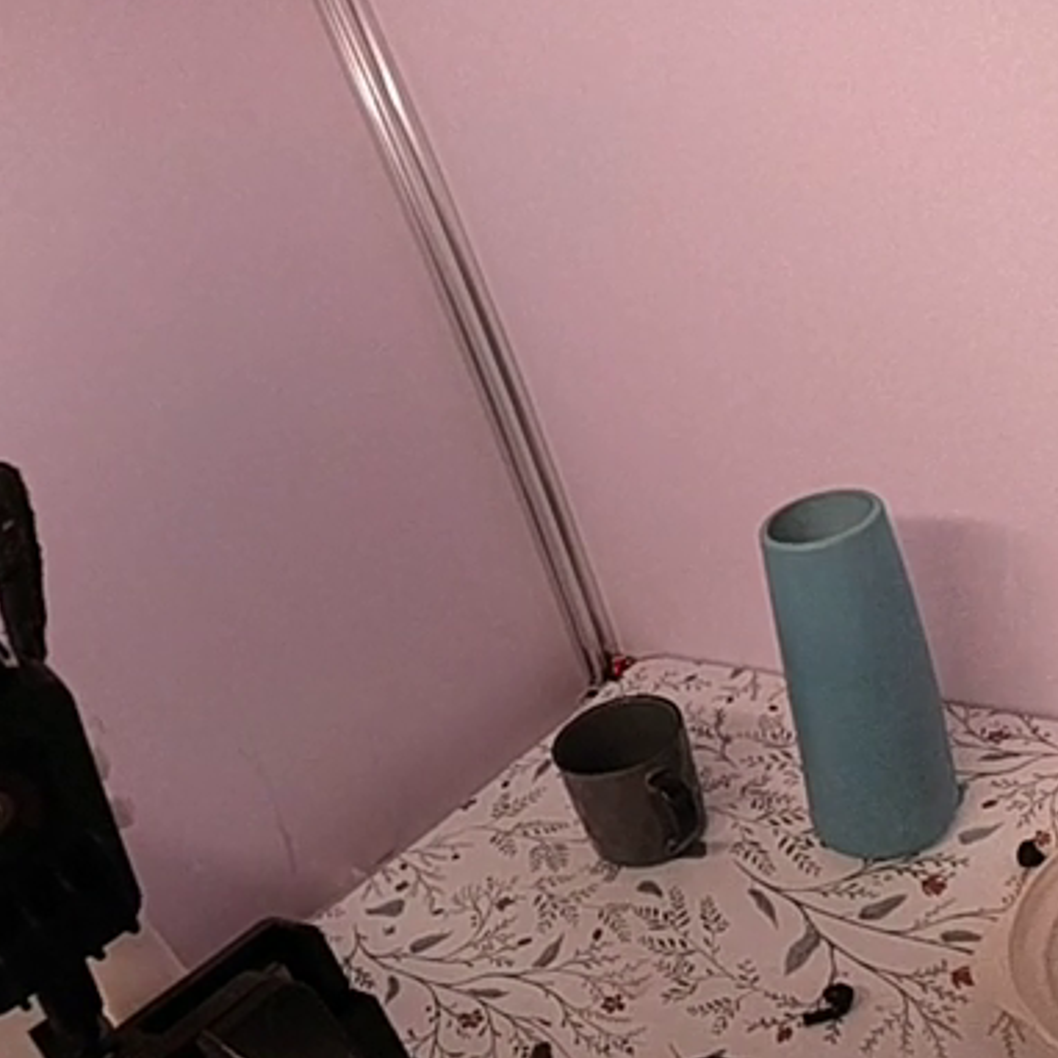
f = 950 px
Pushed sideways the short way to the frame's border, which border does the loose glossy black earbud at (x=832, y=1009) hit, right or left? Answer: right
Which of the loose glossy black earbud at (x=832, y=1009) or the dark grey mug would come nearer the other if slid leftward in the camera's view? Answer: the loose glossy black earbud
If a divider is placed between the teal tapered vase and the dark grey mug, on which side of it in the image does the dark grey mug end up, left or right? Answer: left
